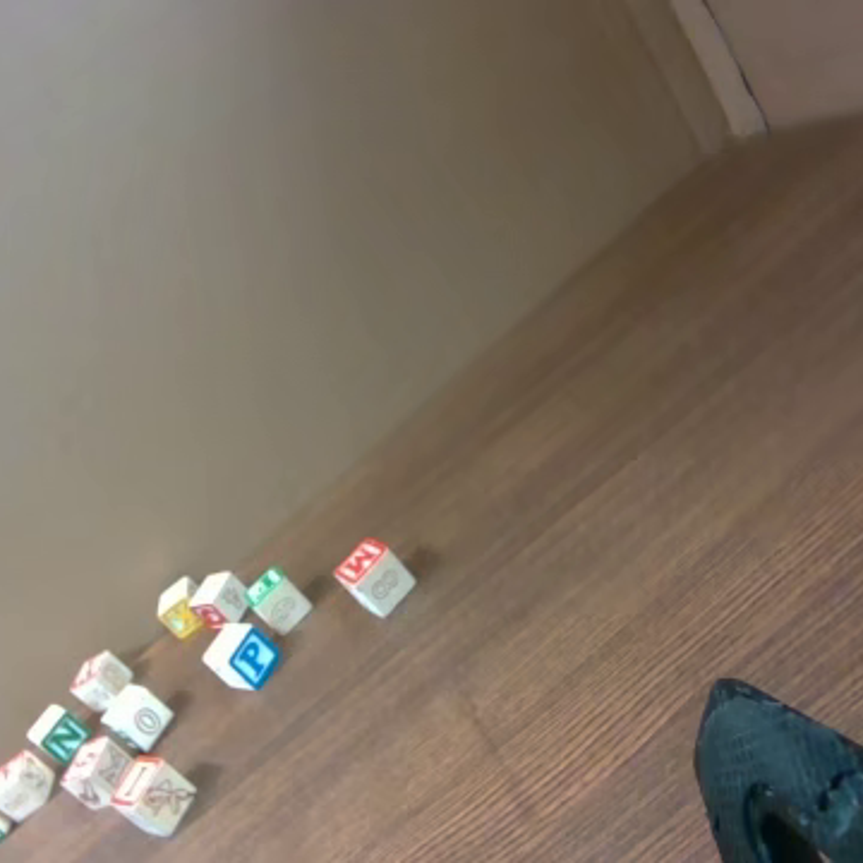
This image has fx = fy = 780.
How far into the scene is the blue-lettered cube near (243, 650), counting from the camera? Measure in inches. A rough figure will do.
19 inches.
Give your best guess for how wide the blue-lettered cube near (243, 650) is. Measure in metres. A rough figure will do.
0.04 metres.
